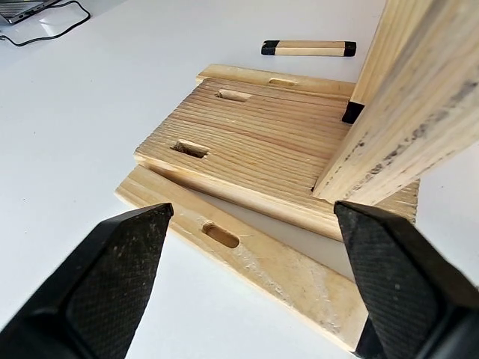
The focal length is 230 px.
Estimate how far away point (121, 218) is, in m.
0.07
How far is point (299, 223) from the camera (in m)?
0.17
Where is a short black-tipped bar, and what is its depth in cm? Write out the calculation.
Position in the image: (308, 48)
Opposite edges: (261, 47), (355, 49)
Span in the image = √((355 - 261)² + (49 - 47)²) = 94 px
Actual span ≈ 12.3 cm
Depth = focal length · actual span / span in the image = 230 · 12.3 / 94 = 30.1 cm
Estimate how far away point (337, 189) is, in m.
0.14
